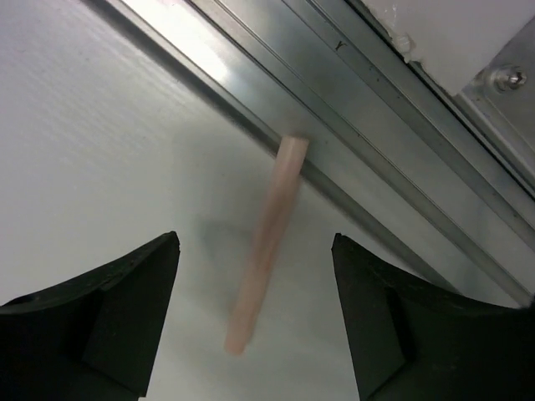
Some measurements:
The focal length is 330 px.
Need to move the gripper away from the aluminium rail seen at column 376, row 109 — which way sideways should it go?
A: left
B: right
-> A
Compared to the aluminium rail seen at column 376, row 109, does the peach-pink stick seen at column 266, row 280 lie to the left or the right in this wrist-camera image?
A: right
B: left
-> B
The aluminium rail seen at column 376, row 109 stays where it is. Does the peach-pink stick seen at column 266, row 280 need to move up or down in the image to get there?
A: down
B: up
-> B
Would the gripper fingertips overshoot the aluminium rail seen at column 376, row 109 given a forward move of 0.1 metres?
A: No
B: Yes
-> B
